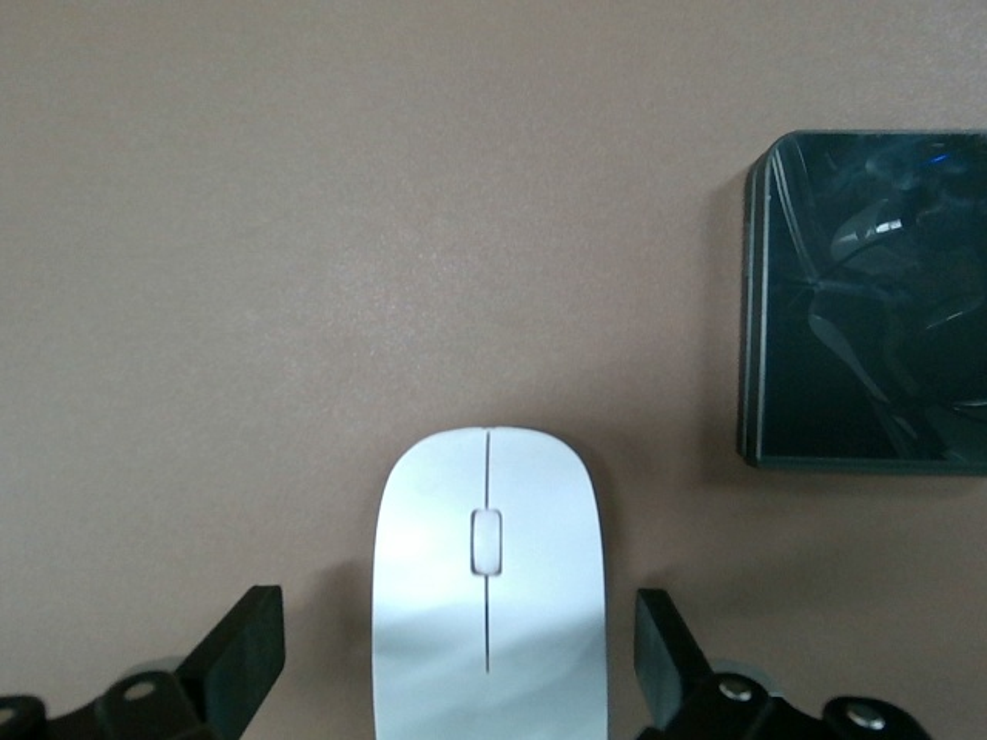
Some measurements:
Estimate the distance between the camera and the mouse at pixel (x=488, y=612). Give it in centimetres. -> Somewhere near 14.2 cm.
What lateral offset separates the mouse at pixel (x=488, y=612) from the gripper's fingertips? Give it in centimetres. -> Roughly 0.8 cm to the right for the mouse at pixel (x=488, y=612).
